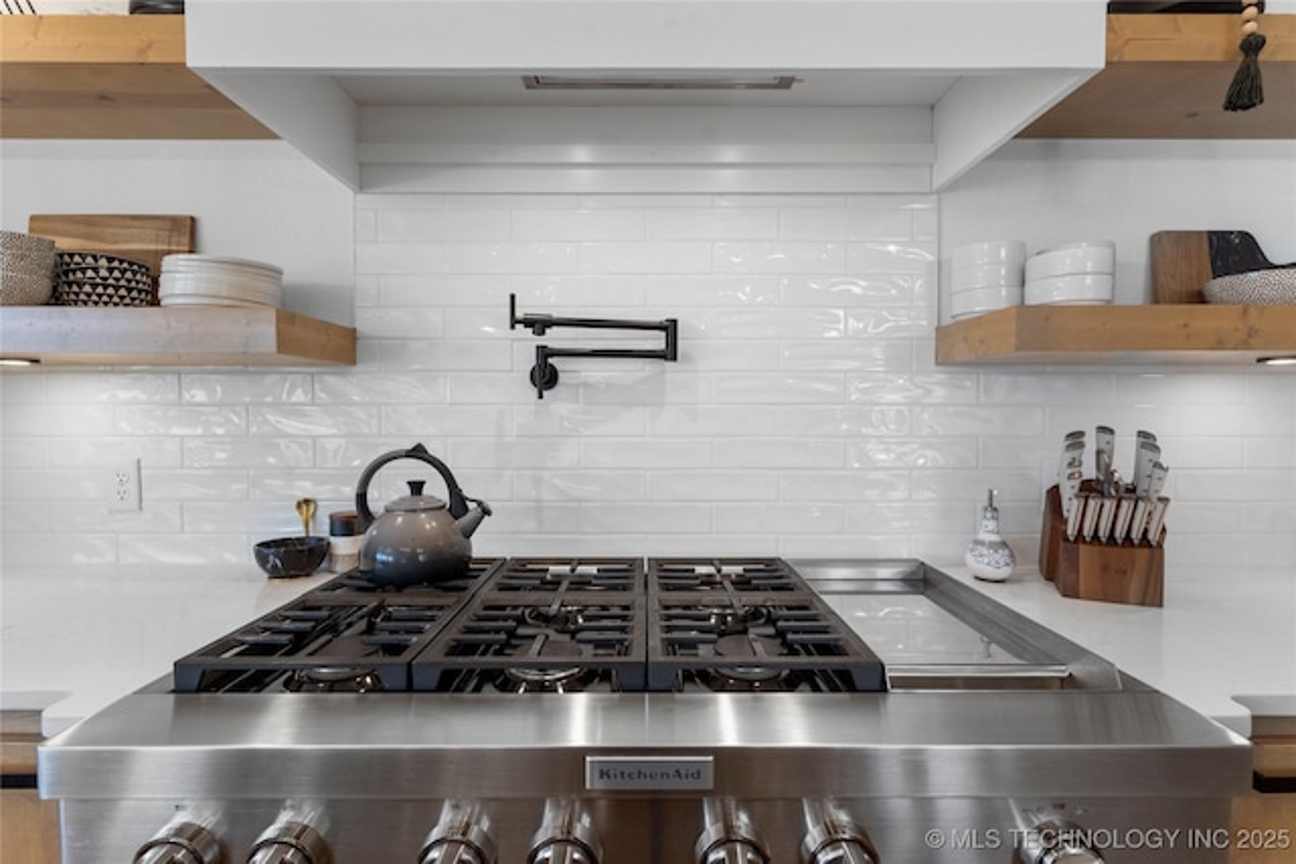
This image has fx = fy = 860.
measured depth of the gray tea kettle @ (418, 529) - 1573 millimeters
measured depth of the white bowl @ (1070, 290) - 1680 millimeters
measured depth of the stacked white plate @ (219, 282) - 1687 millimeters
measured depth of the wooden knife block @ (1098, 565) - 1646 millimeters
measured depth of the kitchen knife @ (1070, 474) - 1719 millimeters
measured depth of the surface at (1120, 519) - 1635 millimeters
